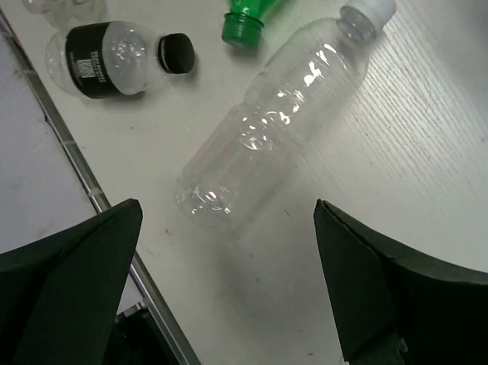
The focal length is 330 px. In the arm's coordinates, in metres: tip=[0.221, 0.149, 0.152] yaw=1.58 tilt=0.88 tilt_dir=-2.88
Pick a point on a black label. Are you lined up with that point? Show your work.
Black label: at (86, 66)
Where the gripper would land if lowered vertically: (279, 184)
Offset right in the image ≈ -0.153 m
Offset up in the image ≈ 0.096 m
Image right, in the arm's axes = (cos(yaw), sin(yaw)) = (cos(1.58), sin(1.58)) = (-0.009, 1.000)
Image up, in the arm's axes = (-sin(yaw), cos(yaw)) = (-1.000, -0.009)
Move = offset right · image right + offset up · image up = -0.153 · (-0.009, 1.000) + 0.096 · (-1.000, -0.009) = (-0.095, -0.154) m
New position = tip + move = (0.221, 0.149) + (-0.095, -0.154) = (0.126, -0.005) m
Distance to move = √((-0.095)² + (-0.154)²) = 0.181 m
Lined up (within 0.02 m)? 0.181 ≥ 0.02, so no
